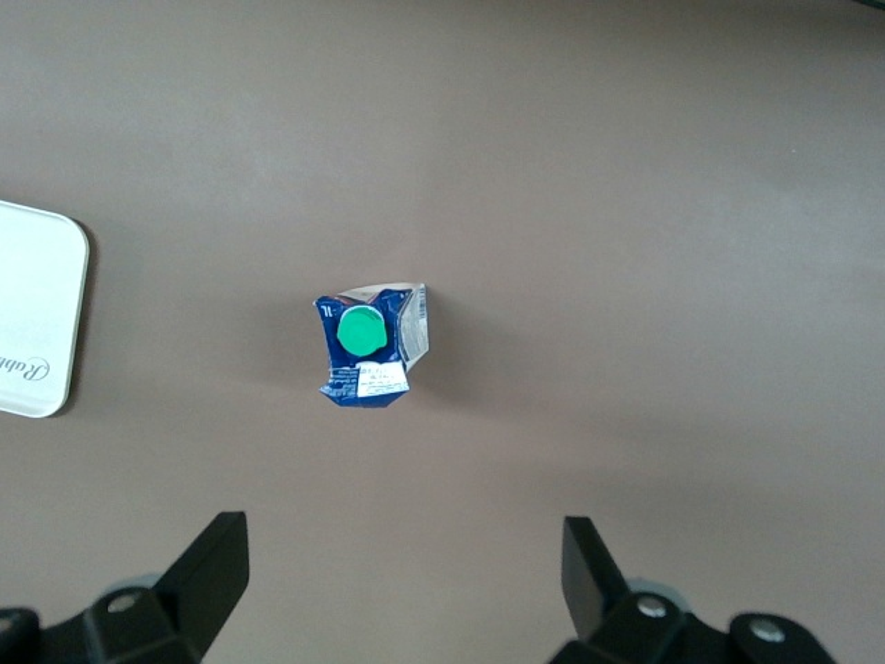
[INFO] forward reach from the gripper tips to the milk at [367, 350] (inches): 7.9
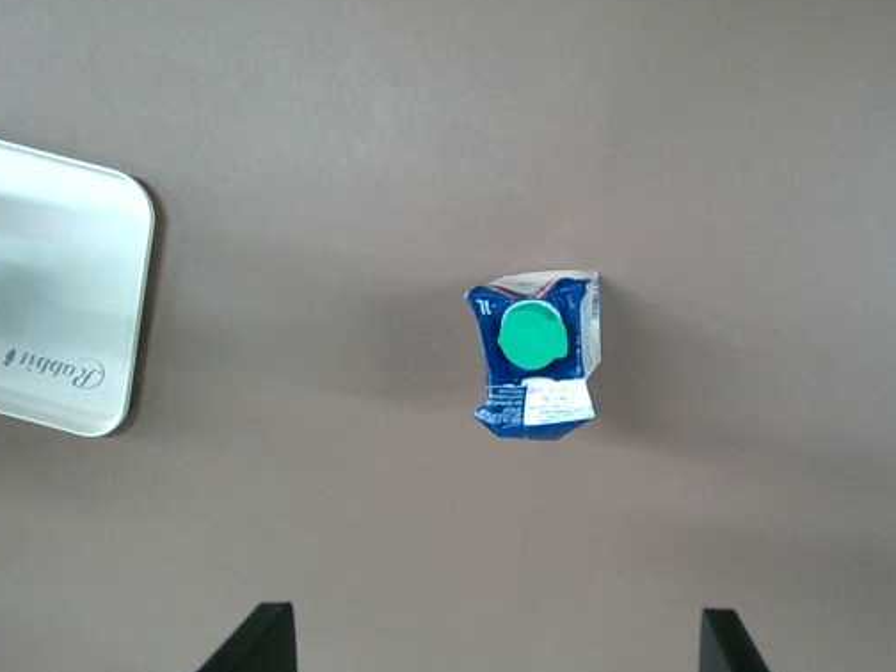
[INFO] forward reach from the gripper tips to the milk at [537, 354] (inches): 7.1
